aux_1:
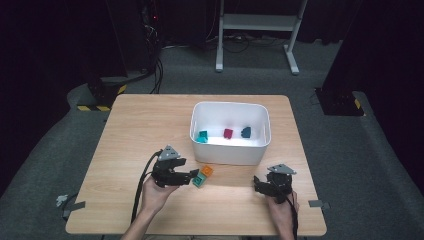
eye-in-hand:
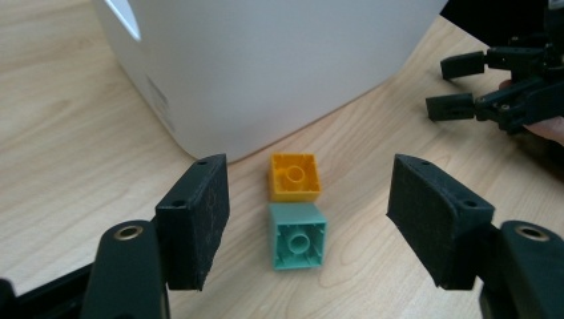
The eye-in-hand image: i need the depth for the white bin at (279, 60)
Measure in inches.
~5.8 inches
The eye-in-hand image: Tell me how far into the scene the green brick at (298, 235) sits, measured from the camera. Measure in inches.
~7.2 inches
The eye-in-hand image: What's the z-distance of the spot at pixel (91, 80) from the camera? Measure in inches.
~9.3 inches
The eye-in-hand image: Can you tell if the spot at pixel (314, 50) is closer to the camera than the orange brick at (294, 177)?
yes
